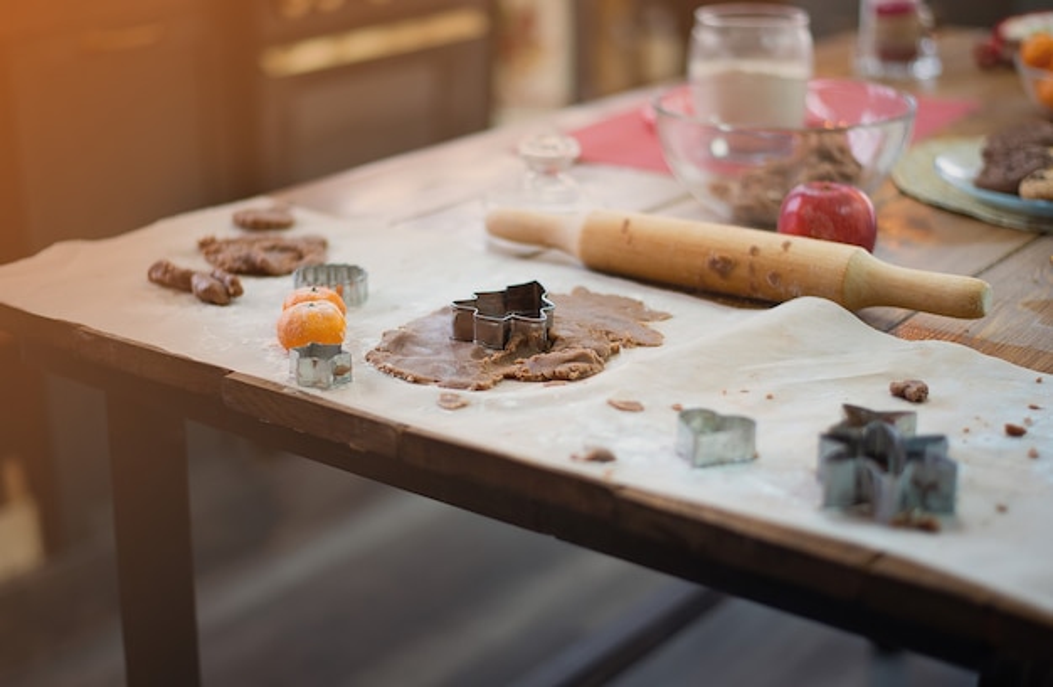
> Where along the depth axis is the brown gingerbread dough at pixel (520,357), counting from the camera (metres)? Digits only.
1.458
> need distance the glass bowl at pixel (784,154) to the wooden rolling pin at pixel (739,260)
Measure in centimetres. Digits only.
19.9
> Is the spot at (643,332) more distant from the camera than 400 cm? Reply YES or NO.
NO.
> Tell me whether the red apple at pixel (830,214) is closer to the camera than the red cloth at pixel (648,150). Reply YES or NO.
YES.
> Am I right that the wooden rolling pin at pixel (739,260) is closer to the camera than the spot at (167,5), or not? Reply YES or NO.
YES.
